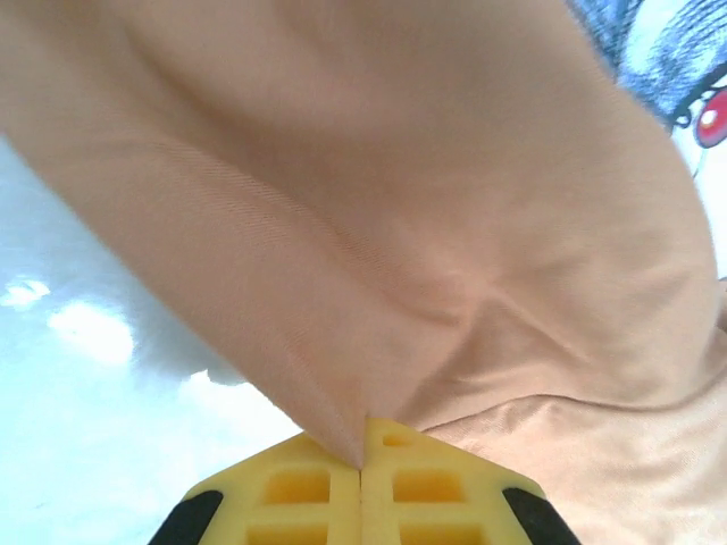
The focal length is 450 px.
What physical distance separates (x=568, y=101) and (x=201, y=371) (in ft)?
0.319

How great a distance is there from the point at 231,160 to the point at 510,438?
0.357 ft

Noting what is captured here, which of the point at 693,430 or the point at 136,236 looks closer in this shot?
the point at 136,236

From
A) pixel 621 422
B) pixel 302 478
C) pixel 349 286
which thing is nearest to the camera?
pixel 302 478

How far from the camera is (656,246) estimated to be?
11.4cm

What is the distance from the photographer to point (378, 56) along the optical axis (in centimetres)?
7.9

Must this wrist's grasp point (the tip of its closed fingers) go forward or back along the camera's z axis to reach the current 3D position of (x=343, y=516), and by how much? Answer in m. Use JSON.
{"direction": "back", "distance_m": 0.035}

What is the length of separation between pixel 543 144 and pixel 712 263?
6.9 cm

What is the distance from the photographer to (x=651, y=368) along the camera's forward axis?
13.1cm

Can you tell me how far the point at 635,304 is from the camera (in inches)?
4.69

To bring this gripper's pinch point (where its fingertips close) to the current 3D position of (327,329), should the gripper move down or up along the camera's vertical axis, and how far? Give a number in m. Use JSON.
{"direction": "up", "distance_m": 0.023}

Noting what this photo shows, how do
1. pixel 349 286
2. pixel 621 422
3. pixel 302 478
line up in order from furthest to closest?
pixel 621 422
pixel 349 286
pixel 302 478

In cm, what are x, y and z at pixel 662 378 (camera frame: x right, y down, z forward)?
(9.3, 3.2, 13.5)

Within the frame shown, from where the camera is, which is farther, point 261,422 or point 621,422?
point 621,422

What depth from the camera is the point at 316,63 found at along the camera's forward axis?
7.8 centimetres

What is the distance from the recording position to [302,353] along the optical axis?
0.323 feet

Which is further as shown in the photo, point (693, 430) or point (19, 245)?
point (693, 430)

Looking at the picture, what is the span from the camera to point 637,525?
167 millimetres

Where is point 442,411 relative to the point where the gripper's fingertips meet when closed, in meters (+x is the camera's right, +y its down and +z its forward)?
(0.022, 0.002, 0.026)

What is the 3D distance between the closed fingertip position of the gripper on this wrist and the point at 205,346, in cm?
3.9

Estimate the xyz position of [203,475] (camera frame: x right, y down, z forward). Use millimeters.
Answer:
(-37, 49, 108)

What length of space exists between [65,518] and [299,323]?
7.2 cm

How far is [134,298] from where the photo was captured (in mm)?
90

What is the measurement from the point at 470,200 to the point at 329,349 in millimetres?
46

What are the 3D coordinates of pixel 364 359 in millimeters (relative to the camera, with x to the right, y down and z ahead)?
(2, 21, 108)

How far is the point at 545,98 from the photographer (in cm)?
9.0

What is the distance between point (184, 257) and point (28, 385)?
4.3 centimetres
